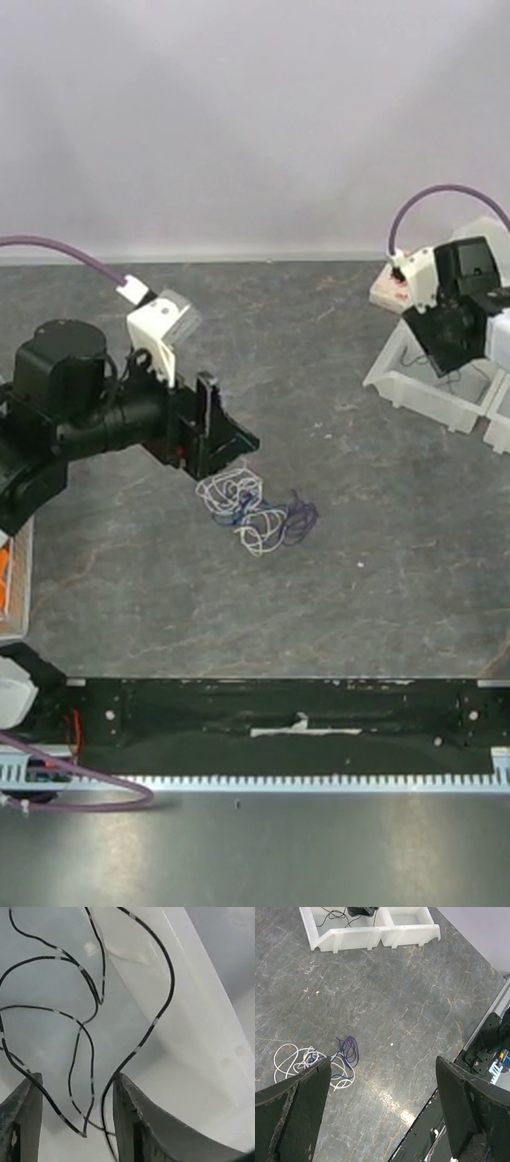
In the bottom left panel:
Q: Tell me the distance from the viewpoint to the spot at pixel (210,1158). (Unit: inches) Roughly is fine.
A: 3 in
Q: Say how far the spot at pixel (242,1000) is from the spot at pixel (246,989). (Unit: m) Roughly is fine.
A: 0.01 m
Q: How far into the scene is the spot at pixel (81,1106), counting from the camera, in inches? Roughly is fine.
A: 10 in
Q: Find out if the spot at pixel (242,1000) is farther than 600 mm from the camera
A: No
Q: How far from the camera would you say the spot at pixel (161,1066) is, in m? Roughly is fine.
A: 0.25 m
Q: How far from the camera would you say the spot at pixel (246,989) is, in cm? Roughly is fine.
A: 27 cm
